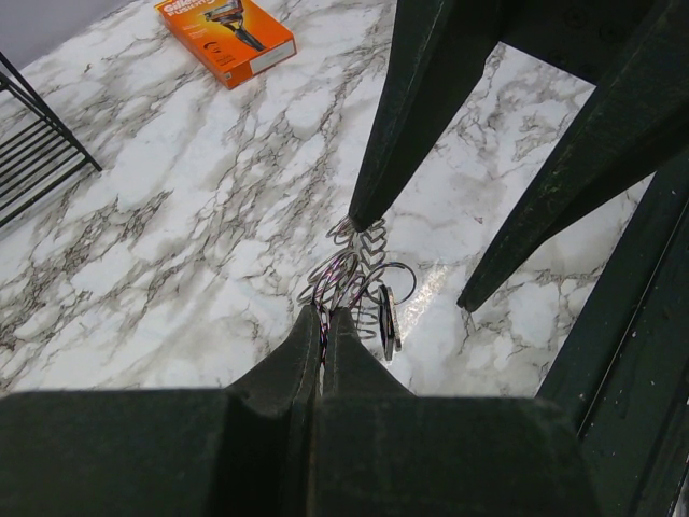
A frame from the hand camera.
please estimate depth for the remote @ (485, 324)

Not visible.

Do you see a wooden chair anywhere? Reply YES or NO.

NO.

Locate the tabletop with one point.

(162, 215)

